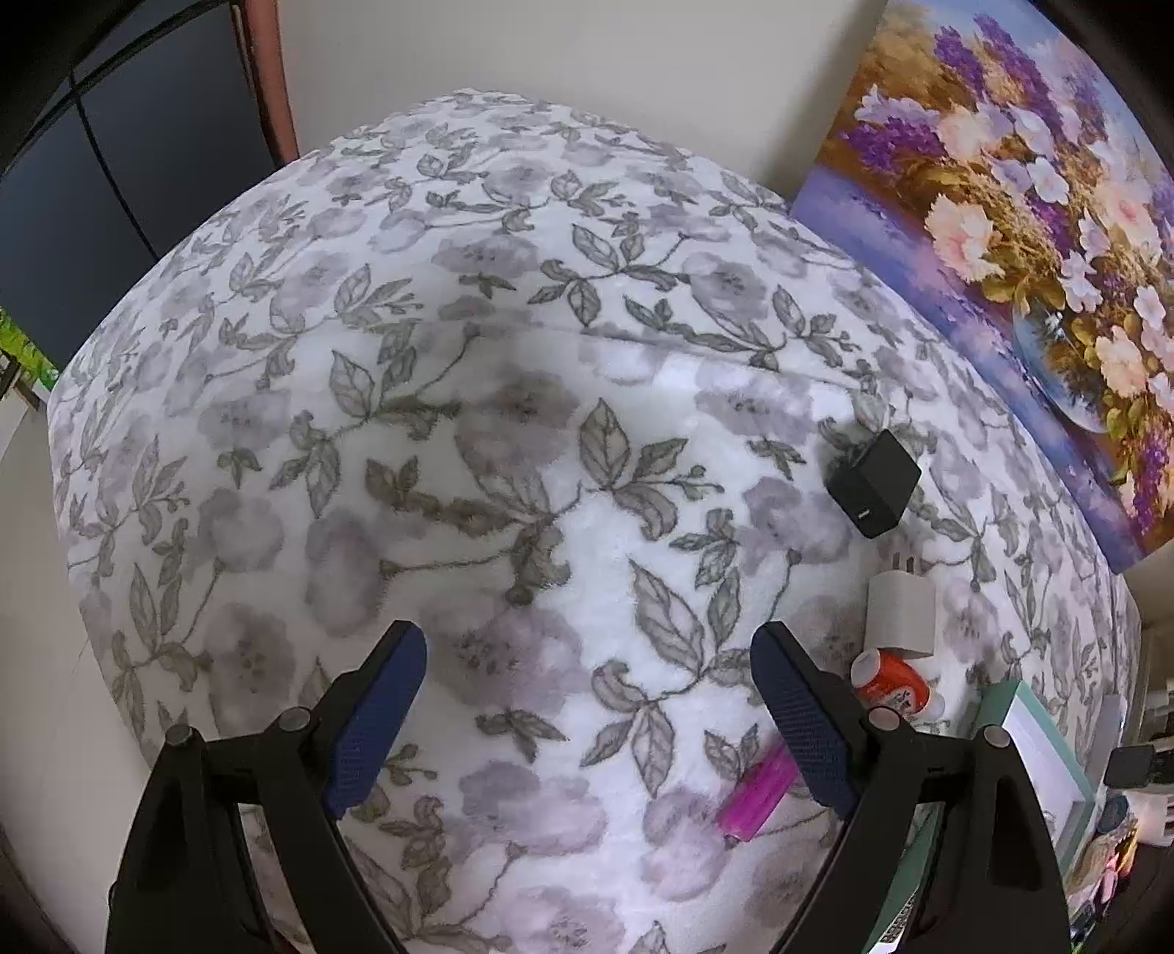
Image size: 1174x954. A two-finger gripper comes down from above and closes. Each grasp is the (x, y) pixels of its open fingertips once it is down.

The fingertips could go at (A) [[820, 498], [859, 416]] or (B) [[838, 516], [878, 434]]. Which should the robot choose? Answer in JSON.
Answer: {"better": "B", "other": "slips"}

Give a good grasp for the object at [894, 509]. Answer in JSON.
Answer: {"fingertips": [[834, 440], [909, 516]]}

